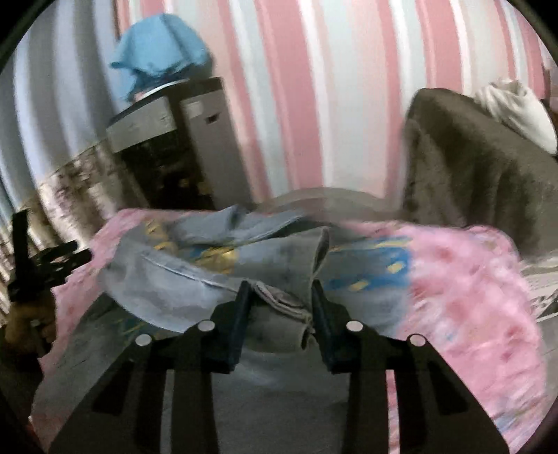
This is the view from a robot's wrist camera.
I need to know which of the surface at (343, 98) and the surface at (436, 127) is farther from the camera.
A) the surface at (343, 98) B) the surface at (436, 127)
-> A
From the camera's point of view, how much farther is the surface at (331, 191) than the surface at (161, 168)?
A) 0.488 metres B) 0.115 metres C) 0.237 metres
-> C
The surface at (331, 191) from the surface at (282, 46), distance?
A) 0.592 metres B) 0.289 metres
-> A
For the surface at (280, 156) and the surface at (282, 46), which is farther from the camera?
A) the surface at (280, 156) B) the surface at (282, 46)
-> A
what depth is the surface at (325, 55) at
A) 0.510 metres B) 1.086 metres
-> A
So how far is the surface at (343, 98) from the surface at (436, 127)?
A) 0.343 metres B) 0.196 metres
-> A
